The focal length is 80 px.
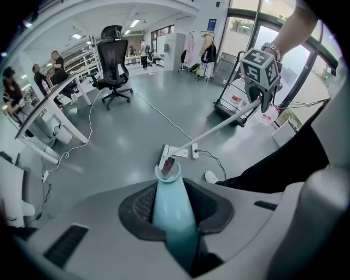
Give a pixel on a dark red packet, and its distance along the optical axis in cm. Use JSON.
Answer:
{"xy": [168, 162], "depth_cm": 76.8}

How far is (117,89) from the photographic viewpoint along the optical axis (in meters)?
1.50

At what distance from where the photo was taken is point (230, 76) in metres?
0.80

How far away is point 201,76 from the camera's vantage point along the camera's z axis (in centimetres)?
244.7

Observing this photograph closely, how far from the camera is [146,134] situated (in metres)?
0.96

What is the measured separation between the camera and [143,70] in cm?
282.8

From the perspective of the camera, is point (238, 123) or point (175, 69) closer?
point (238, 123)

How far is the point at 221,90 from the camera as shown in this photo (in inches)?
83.12

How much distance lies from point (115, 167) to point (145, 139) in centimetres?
45.2

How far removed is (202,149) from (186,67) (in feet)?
12.05

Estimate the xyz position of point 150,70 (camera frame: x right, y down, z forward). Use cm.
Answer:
(-103.2, -296.3, 282.3)

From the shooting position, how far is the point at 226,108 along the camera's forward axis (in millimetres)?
1161

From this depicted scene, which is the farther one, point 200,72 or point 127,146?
point 200,72

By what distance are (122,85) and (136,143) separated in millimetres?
1080

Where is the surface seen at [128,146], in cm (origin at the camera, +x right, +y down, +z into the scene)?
(-52.5, 8.1, 85.4)

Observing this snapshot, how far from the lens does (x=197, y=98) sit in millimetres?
1587

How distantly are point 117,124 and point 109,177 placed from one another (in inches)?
28.29

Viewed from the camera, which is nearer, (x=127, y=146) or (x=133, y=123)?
(x=127, y=146)
